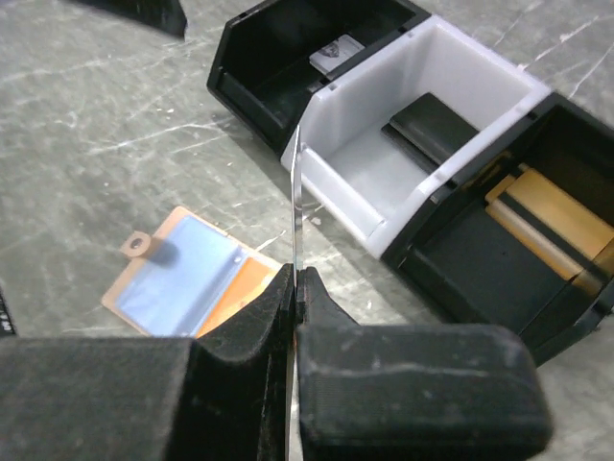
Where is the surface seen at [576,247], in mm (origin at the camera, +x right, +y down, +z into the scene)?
(211, 16, 300)

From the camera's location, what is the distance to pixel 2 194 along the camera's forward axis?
0.36 m

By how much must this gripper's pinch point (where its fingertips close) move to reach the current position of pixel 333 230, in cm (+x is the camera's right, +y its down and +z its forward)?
(2.0, -1.5, 18.1)

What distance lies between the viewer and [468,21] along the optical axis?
1.436 feet

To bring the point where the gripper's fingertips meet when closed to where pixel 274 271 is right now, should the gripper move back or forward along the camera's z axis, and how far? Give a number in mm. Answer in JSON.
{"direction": "forward", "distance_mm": 161}

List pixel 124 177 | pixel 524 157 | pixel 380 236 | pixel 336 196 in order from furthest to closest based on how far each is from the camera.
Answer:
pixel 124 177 > pixel 524 157 > pixel 336 196 > pixel 380 236

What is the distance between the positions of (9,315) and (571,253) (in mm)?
463

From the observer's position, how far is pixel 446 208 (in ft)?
0.90

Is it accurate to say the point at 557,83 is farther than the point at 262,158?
Yes

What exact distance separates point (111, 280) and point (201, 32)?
0.31 metres

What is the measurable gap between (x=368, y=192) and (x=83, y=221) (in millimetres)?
264

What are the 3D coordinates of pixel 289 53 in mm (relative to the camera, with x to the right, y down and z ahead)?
(-27, -186, 400)

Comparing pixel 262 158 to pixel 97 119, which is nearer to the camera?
pixel 262 158

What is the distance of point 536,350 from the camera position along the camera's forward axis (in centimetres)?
23.1

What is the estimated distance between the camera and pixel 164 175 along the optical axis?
0.36m

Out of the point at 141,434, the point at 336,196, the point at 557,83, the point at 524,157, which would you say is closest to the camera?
the point at 141,434

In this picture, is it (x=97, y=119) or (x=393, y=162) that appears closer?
(x=393, y=162)

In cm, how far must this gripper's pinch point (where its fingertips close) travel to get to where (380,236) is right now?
13.9

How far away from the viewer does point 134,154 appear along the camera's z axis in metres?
0.38

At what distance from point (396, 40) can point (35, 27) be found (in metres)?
0.46

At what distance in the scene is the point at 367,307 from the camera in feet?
0.98

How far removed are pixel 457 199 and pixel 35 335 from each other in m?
0.35

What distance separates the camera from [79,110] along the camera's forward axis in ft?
1.34

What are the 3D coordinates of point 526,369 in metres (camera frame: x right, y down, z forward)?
(0.018, 0.012, 0.032)

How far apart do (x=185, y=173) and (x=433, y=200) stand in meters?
0.24

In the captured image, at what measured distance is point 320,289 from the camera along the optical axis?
11.4cm

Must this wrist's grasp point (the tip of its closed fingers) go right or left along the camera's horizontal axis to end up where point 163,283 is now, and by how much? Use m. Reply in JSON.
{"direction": "left", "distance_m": 0.121}
